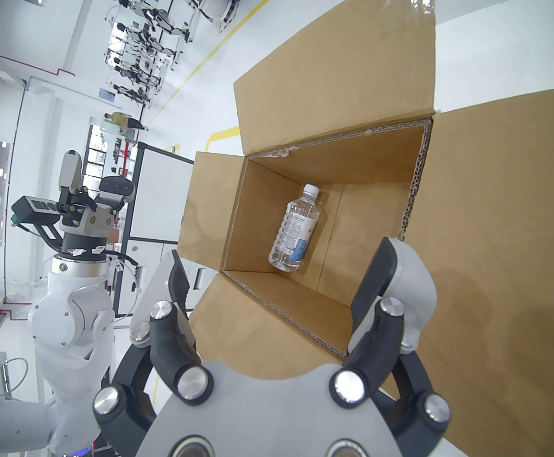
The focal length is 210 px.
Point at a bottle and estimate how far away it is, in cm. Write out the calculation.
Position in the image: (297, 230)
Opposite edges: (279, 270), (313, 185)
Size in pixels = sqrt((313 - 279)**2 + (270 - 185)**2) = 92 px
Real size ~ 18.4 cm
Distance = focal length * real size / size in pixels = 210 * 18.4 / 92 = 42.0 cm
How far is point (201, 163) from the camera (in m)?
0.438
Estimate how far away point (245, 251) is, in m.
0.430
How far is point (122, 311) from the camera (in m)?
0.787
